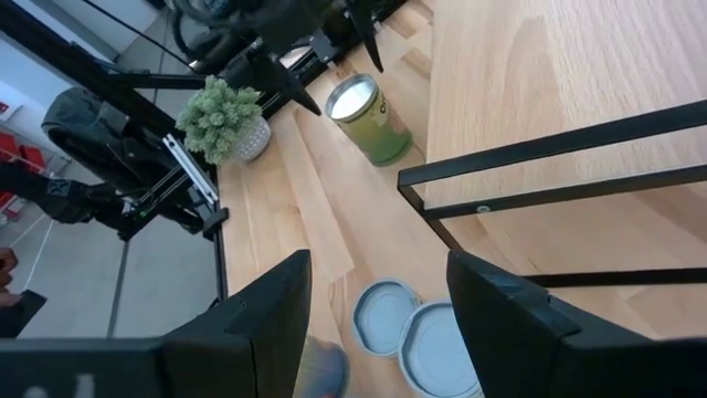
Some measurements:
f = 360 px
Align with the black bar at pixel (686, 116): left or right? right
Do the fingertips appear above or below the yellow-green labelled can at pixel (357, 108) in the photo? Below.
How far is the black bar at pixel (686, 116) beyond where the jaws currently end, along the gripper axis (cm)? 4.0
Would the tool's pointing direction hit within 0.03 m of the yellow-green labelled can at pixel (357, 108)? Yep.
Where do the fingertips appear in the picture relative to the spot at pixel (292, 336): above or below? Above.
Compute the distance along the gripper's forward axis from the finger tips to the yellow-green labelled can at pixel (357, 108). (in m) 0.307
